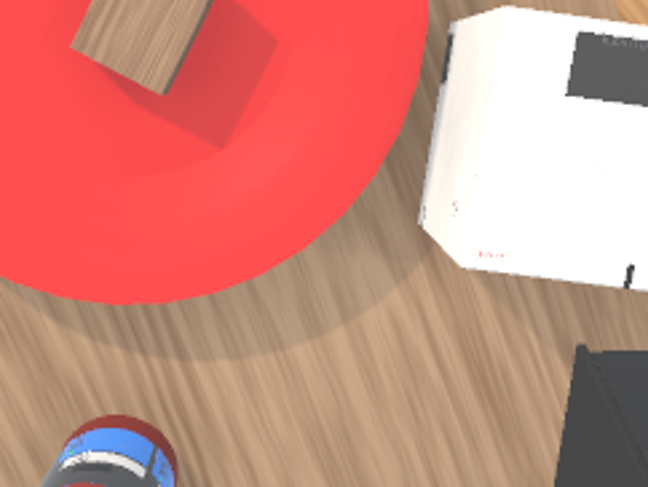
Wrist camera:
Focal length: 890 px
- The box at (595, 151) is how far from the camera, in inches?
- The box at (595, 151) sits about 10.9 inches away.
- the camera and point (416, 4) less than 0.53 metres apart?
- yep
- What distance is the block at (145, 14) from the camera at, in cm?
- The block at (145, 14) sits about 32.6 centimetres away.
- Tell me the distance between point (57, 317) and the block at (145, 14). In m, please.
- Just about 0.131 metres.
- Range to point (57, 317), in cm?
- It's roughly 36.9 centimetres from the lens.
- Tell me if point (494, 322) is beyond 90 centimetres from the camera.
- nope
